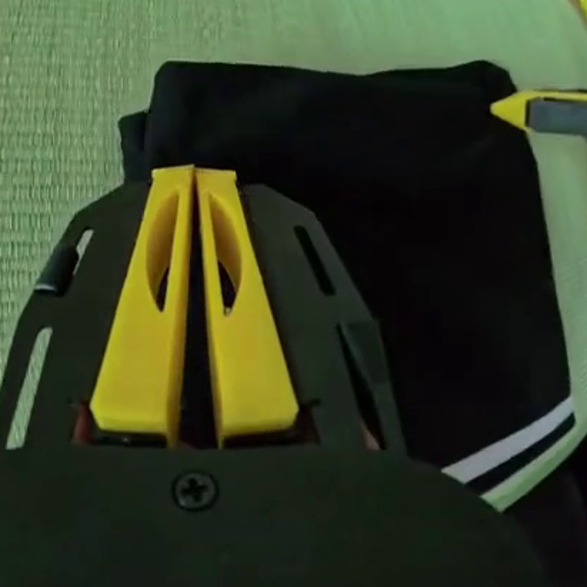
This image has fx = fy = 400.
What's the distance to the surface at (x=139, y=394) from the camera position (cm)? 6.8 cm
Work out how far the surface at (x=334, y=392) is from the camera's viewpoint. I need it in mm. 76 mm
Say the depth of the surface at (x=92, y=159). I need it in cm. 18.1 cm
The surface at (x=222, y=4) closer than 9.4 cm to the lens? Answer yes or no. no
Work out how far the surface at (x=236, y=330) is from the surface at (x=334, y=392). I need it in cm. 2.3 cm
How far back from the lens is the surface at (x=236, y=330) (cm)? 8.1 cm
